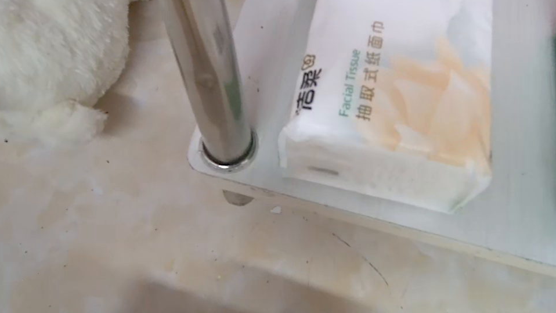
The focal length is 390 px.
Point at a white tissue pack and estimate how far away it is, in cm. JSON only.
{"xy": [387, 129], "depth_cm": 15.8}
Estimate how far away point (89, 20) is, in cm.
23.2
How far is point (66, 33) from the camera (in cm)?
22.2
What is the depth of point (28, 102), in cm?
21.5
